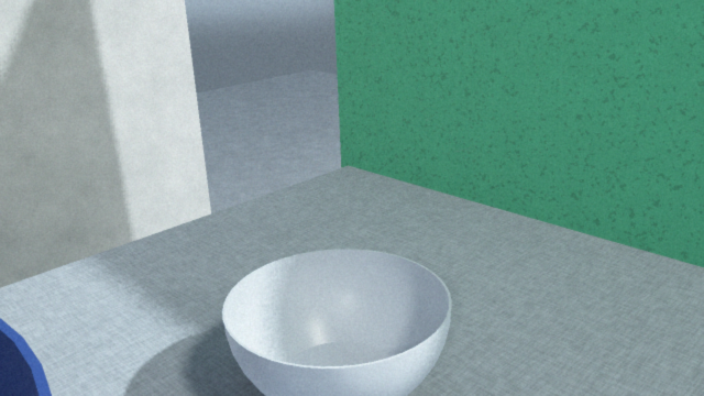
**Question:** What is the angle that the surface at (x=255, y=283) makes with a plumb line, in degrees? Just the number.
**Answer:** 5

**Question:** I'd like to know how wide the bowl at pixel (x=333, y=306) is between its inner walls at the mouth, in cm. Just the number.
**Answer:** 12.3

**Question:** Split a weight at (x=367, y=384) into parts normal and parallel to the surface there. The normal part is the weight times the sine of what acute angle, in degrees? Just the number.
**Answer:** 10

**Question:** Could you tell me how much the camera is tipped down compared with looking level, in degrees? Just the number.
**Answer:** 21

